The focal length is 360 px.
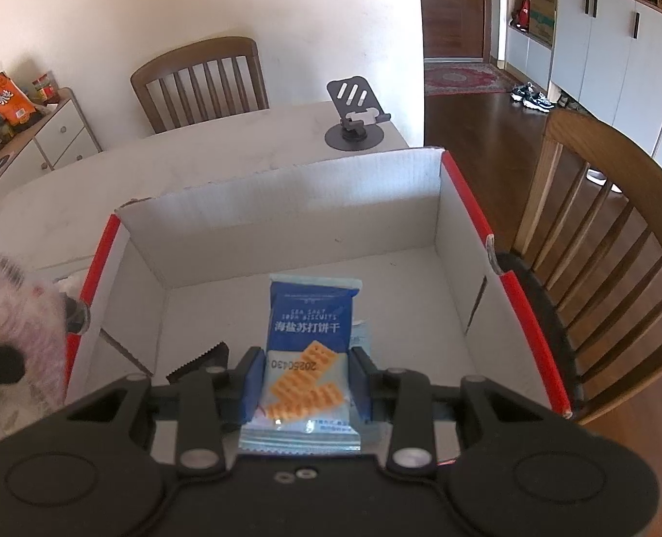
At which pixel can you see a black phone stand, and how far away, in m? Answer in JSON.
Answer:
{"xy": [355, 124], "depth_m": 0.423}

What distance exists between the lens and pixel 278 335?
154 mm

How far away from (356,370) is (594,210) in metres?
0.603

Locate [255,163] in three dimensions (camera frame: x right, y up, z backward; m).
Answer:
(-0.102, 0.145, -0.472)

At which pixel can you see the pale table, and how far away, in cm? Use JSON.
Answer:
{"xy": [219, 153], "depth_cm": 50.6}

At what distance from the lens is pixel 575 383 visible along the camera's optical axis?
20.38 inches

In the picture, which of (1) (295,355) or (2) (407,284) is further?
(2) (407,284)

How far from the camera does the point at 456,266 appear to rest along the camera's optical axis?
0.904 ft

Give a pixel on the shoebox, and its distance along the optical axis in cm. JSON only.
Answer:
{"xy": [296, 201], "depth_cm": 28.6}

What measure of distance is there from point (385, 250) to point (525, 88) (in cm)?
242.9

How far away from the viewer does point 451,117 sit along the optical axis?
1.928m

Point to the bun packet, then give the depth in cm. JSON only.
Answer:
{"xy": [10, 298], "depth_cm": 10.3}

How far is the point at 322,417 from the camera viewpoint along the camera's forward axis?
0.133 meters

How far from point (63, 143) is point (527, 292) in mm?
1465

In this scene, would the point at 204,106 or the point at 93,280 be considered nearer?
the point at 93,280

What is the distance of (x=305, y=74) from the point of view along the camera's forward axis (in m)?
1.135

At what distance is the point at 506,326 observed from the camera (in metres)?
0.189

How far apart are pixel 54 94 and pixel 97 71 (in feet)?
0.637

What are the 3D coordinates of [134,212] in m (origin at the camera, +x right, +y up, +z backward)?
(-0.165, 0.048, -0.269)

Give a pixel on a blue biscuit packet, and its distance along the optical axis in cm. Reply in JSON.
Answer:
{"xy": [311, 327], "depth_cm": 15.7}

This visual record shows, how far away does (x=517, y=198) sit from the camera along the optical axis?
1.458 m

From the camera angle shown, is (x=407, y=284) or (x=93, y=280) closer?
(x=93, y=280)
